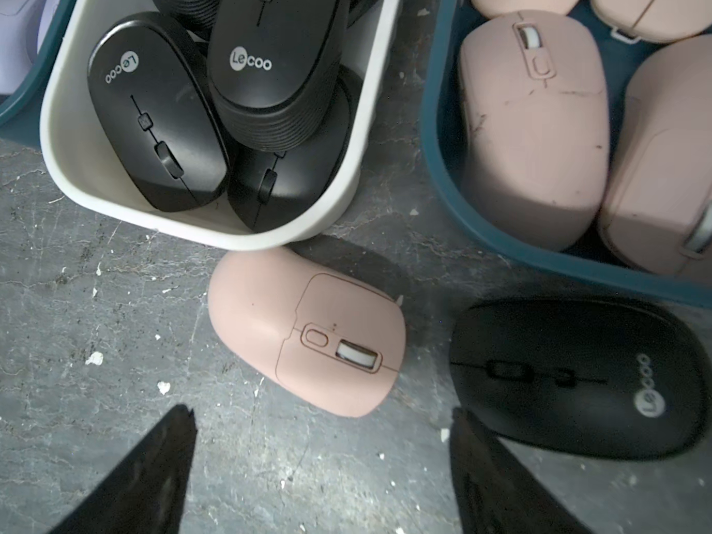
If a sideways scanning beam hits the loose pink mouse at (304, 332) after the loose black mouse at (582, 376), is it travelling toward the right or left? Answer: left
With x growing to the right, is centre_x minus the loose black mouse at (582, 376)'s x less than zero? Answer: yes
